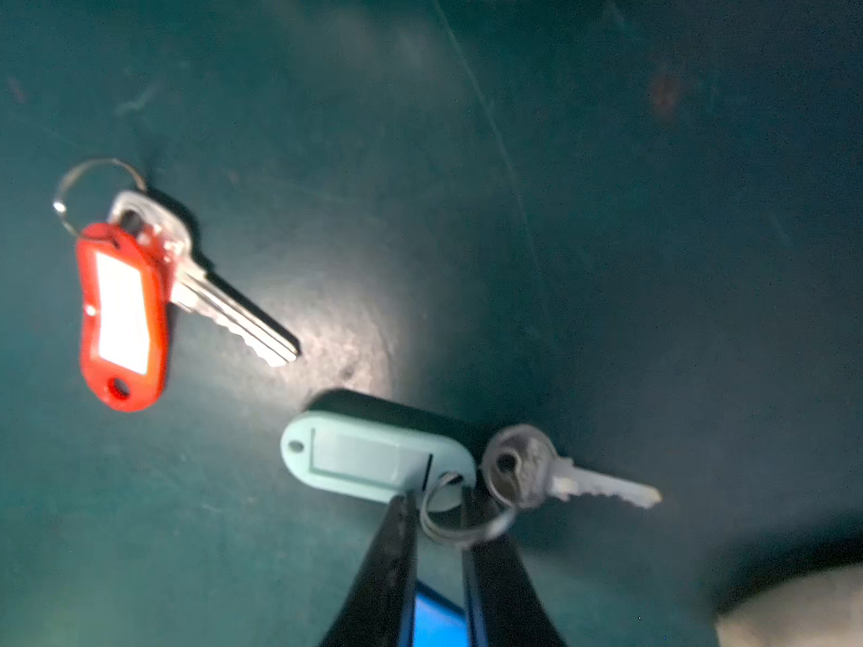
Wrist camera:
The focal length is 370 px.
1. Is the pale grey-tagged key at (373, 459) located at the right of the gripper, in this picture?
No.
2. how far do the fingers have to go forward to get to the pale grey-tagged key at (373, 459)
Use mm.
6 mm.
